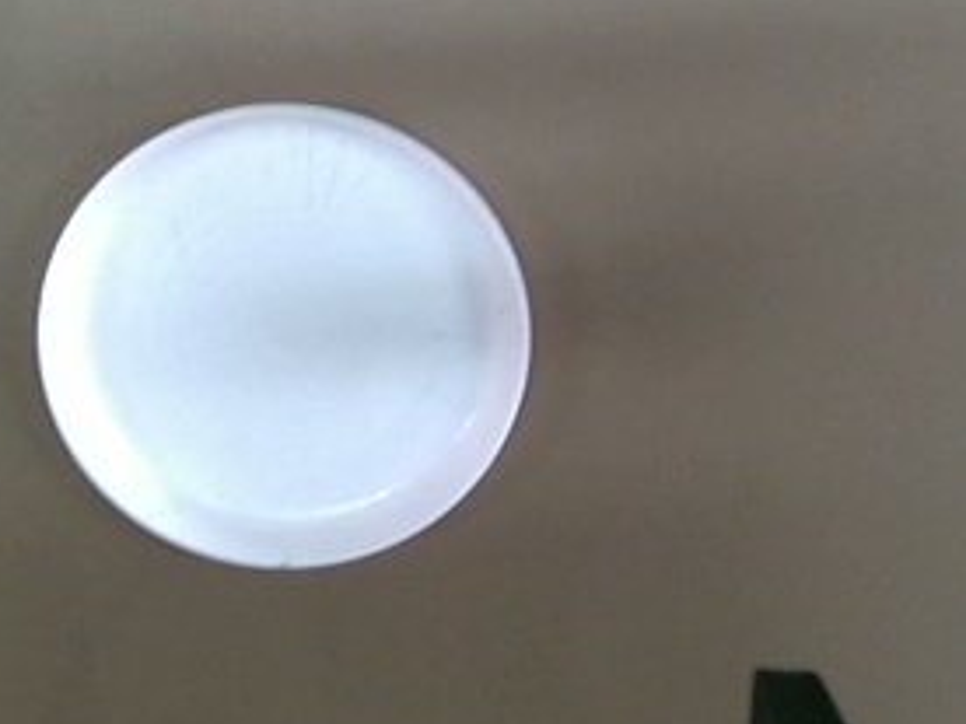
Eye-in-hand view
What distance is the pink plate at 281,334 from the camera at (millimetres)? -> Depth: 526 mm.
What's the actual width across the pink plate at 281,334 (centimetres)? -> Around 18.7 cm across.
